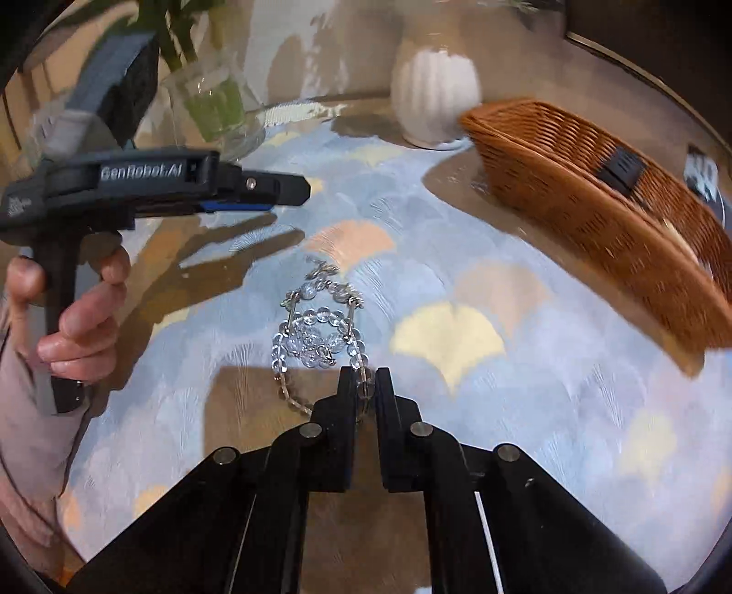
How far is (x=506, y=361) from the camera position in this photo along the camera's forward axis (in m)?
0.126

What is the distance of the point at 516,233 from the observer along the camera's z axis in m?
0.175

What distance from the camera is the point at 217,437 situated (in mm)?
118

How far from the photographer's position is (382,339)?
5.57 inches

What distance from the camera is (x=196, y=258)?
0.200 m

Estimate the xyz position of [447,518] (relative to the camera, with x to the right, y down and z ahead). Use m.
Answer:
(0.017, 0.046, 0.045)

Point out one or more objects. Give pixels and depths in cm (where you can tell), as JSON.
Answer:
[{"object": "small black box", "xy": [622, 167]}, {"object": "glass vase", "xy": [214, 104]}, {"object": "brown wicker basket", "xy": [595, 201], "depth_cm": 10.8}, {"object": "white ribbed vase", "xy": [432, 92], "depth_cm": 19.8}]

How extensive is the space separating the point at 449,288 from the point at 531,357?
0.199ft

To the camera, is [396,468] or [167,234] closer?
[396,468]

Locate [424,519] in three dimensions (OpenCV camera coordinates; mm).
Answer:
(25, 90, 90)

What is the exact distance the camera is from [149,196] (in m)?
0.076

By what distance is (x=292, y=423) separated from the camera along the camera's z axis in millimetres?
121

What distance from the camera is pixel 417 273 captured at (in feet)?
0.537

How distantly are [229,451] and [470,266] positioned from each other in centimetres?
15.6

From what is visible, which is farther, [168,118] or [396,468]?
[168,118]

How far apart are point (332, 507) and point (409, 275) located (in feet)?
0.426

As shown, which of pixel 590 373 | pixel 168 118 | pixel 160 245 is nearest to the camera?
pixel 590 373

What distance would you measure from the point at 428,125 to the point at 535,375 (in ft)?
0.789
